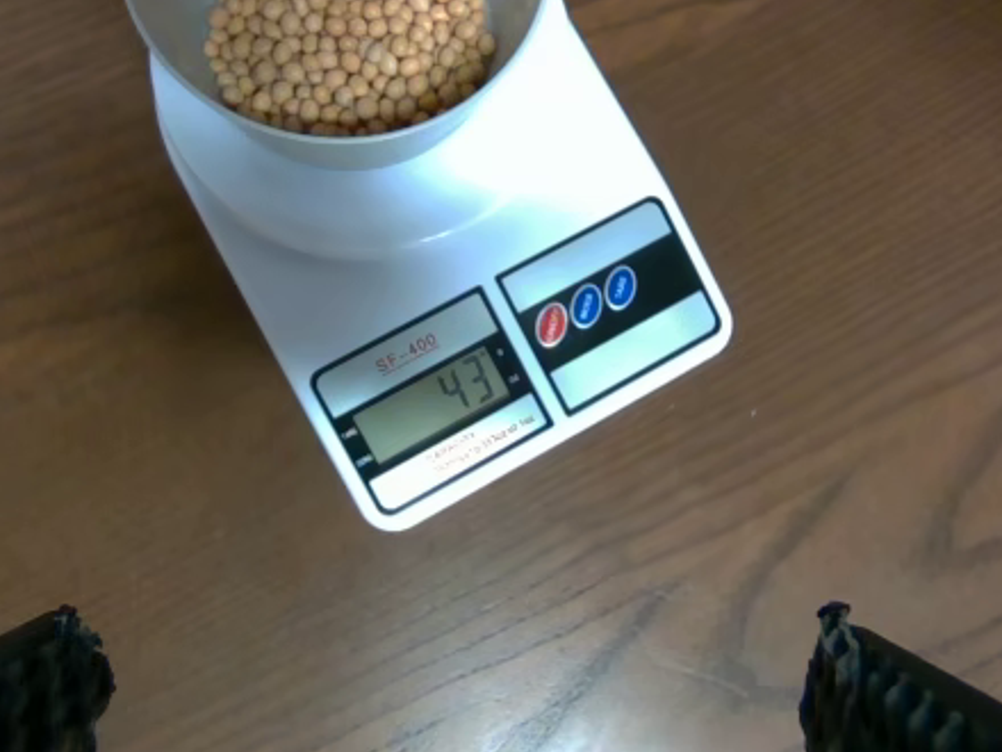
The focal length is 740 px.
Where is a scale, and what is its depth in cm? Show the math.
Pixel: (388, 290)
Opposite edges: (250, 306), (620, 110)
Size in pixels = √((620 − 250)² + (306 − 110)²) = 419 px
Actual size ≈ 15.0 cm
Distance = focal length × actual size / size in pixels = 740 × 15.0 / 419 = 26.5 cm
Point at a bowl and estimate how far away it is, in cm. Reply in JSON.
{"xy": [335, 149], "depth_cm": 20.8}
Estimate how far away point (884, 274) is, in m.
0.294
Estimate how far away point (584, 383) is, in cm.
26.3
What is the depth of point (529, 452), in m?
0.260
